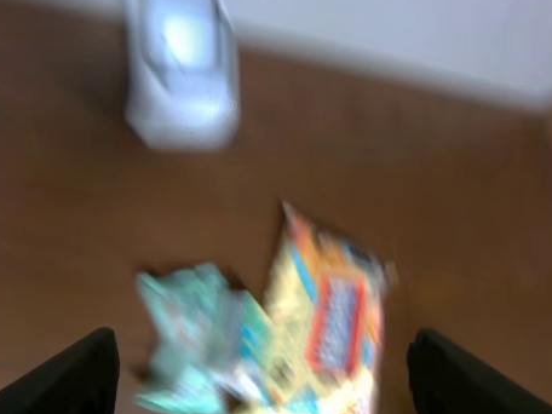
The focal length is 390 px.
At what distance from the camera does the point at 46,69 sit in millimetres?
347

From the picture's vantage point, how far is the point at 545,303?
25.55 inches

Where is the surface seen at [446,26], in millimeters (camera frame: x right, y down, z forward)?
(227, -241, 533)

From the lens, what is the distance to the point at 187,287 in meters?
0.33

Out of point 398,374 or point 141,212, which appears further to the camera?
point 398,374

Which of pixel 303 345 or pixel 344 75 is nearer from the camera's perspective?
pixel 303 345

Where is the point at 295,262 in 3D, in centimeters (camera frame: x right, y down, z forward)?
(1.9, 5.4, 38.8)

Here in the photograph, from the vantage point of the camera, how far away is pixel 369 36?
0.53 m

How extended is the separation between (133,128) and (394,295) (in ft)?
1.16

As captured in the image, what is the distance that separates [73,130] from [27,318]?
16.4 centimetres

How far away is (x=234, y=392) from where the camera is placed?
318mm

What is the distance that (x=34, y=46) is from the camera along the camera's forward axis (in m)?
0.35

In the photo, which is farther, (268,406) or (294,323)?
(294,323)

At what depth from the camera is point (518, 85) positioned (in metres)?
0.74

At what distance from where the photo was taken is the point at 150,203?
0.36 m

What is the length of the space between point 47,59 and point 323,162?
0.31 meters

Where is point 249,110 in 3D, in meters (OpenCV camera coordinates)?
(-0.030, -0.110, 0.451)

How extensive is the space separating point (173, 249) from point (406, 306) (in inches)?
11.77

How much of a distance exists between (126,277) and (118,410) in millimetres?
106

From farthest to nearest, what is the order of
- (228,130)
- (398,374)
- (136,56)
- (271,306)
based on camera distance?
1. (398,374)
2. (228,130)
3. (271,306)
4. (136,56)

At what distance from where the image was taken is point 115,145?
0.36 metres

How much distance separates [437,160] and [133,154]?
0.45 metres

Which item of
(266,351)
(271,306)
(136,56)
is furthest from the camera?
(271,306)
